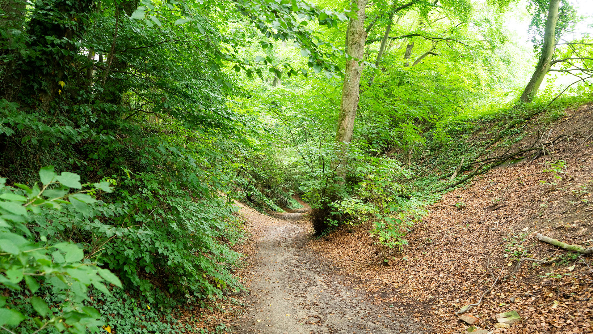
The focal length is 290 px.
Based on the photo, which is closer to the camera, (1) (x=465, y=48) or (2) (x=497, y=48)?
(1) (x=465, y=48)

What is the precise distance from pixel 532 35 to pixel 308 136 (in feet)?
31.5

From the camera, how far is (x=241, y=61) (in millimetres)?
2957

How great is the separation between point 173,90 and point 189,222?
6.84 ft

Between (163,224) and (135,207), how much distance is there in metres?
0.44

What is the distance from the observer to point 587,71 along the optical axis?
9.50 meters

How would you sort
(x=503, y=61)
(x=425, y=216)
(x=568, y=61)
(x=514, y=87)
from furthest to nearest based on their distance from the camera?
(x=514, y=87), (x=503, y=61), (x=568, y=61), (x=425, y=216)

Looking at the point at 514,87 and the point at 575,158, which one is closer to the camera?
the point at 575,158

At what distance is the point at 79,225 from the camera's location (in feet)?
9.02

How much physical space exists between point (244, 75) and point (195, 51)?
32.2ft

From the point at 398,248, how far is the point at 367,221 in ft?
6.19

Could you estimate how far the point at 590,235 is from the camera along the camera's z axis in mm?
4648

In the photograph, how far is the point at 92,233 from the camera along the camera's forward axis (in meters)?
3.37

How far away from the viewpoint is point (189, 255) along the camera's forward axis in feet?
13.8

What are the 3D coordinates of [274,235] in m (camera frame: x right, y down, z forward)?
(-0.94, 2.93, 12.48)

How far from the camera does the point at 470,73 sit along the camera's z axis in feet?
44.4

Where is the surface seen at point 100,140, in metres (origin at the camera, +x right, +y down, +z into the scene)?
(-2.81, -0.38, 4.18)

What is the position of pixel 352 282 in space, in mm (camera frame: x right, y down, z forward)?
(1280, 2642, 6664)

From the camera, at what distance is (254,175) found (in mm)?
19719

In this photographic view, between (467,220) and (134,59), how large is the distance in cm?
776

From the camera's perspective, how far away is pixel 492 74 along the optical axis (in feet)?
48.6

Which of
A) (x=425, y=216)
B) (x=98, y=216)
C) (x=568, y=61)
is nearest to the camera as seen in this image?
(x=98, y=216)

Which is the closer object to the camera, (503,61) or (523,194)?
(523,194)
